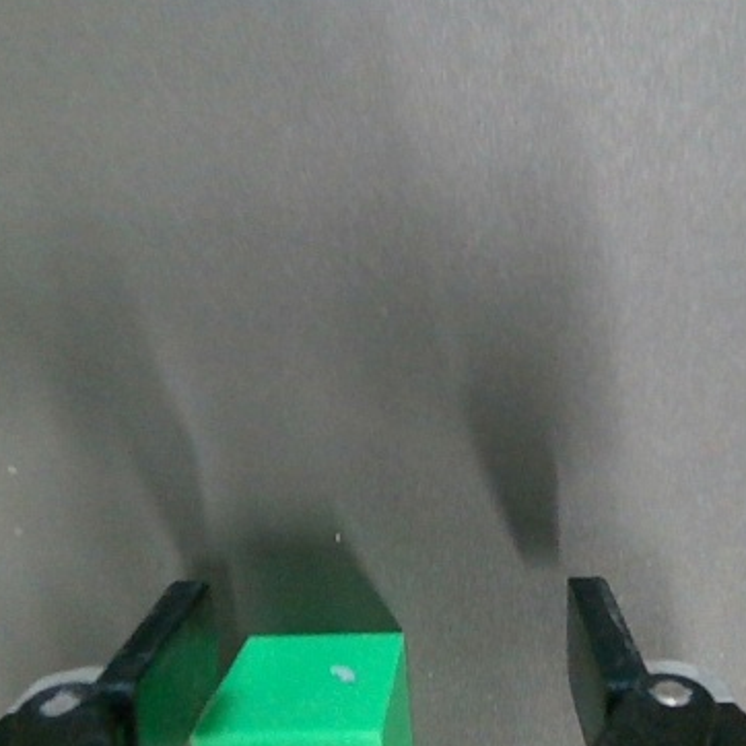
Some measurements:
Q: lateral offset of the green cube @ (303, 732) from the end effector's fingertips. Left: 0.014 m
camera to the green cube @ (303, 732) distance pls 0.144 m
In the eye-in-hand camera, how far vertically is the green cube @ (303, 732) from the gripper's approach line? Down: 0.006 m
